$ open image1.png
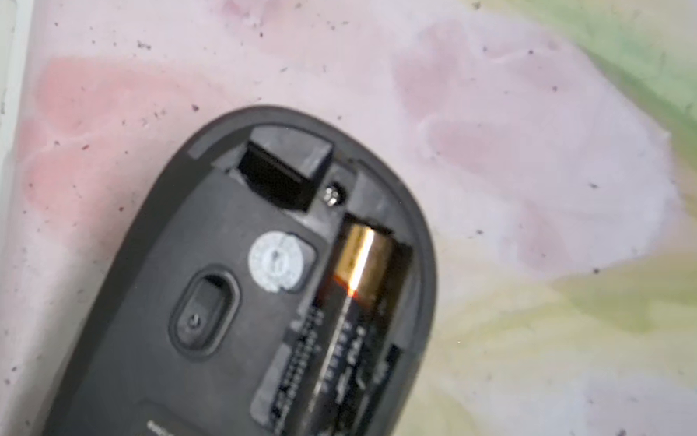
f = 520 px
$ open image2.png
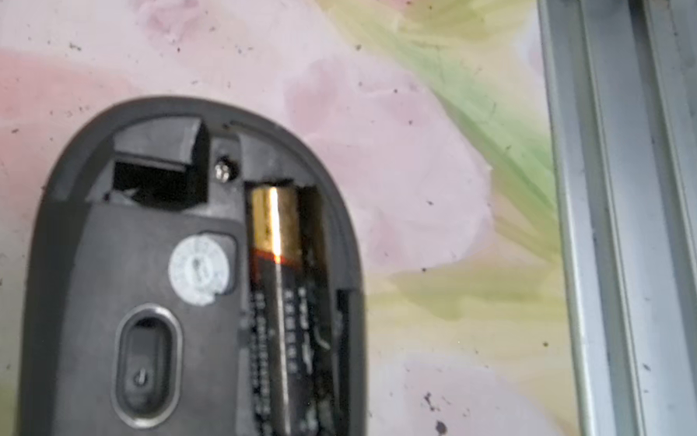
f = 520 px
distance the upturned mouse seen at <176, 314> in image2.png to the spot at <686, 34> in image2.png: 26 cm
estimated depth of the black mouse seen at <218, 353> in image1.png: 9 cm
